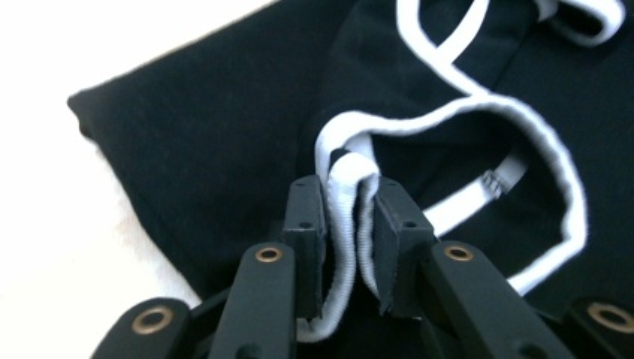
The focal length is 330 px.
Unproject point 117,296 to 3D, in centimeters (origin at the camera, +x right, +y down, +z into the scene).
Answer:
(-7.9, 4.6, 12.7)

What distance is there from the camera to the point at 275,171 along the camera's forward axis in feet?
0.526

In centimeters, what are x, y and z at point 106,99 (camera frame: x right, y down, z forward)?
(-10.3, -3.9, 15.8)

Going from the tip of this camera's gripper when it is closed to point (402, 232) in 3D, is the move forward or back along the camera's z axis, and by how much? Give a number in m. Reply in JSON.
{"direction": "back", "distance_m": 0.039}

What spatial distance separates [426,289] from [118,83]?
0.171m

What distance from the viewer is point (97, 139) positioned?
0.474 ft

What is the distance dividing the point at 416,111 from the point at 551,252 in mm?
86

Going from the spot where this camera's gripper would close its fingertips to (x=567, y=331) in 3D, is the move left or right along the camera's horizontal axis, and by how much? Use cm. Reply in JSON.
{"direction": "right", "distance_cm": 3.6}

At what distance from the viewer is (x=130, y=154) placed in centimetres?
14.3

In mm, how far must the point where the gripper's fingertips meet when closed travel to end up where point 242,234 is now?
48

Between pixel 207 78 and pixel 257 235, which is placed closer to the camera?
pixel 257 235

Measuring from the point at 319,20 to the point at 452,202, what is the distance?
5.35 inches

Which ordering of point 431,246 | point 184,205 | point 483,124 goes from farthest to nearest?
1. point 483,124
2. point 184,205
3. point 431,246

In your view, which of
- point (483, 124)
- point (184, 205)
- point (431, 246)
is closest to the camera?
point (431, 246)

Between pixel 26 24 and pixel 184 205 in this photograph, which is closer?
pixel 184 205

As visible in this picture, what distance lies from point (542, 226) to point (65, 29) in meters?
0.271

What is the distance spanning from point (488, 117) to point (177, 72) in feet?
0.542

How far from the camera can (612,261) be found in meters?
0.146

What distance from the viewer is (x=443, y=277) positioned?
6.3cm

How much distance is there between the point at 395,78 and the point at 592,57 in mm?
140

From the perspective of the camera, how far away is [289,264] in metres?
0.069

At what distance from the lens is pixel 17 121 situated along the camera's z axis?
152 millimetres

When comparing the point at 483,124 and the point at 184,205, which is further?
the point at 483,124

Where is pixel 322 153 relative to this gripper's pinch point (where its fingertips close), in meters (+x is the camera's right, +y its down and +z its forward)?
(-0.008, -0.017, 0.010)

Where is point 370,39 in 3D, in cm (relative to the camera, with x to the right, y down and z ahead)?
(2.9, -7.8, 18.0)

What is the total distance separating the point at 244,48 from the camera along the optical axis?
0.607ft

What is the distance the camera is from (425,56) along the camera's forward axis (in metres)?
0.178
